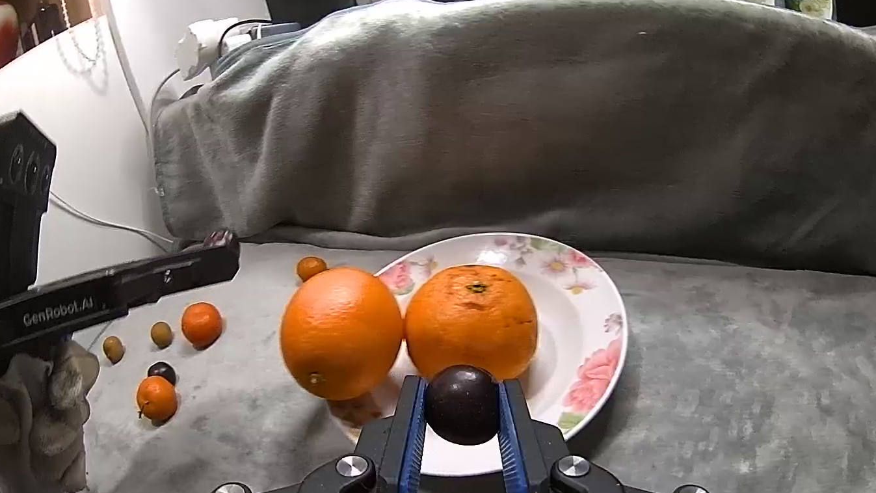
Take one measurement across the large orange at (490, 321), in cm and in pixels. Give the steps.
Actual size ≈ 6.8 cm
Edges: (405, 320), (537, 323)
Size in pixels = √((537 − 405)² + (323 − 320)²) = 132 px
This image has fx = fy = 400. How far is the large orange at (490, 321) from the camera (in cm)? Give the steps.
Distance = focal length × actual size / size in pixels = 400 × 6.8 / 132 = 20.6 cm
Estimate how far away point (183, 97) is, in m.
0.408
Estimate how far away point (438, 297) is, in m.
0.203
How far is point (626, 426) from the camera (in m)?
0.186
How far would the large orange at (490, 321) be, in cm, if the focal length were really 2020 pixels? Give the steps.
Distance = focal length × actual size / size in pixels = 2020 × 6.8 / 132 = 104.1 cm
